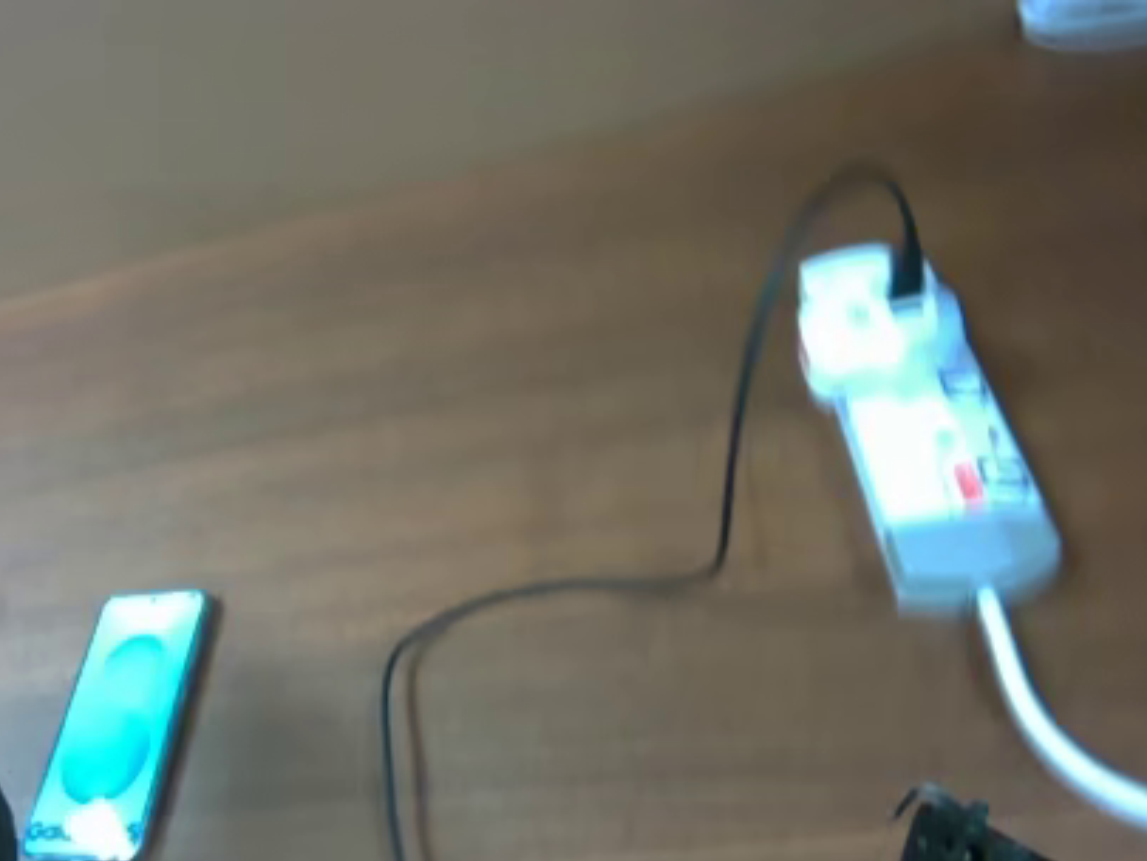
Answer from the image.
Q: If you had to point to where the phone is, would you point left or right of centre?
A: left
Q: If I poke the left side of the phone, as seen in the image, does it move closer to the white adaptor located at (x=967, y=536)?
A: yes
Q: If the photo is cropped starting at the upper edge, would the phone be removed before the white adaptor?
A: no
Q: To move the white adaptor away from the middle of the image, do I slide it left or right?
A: right
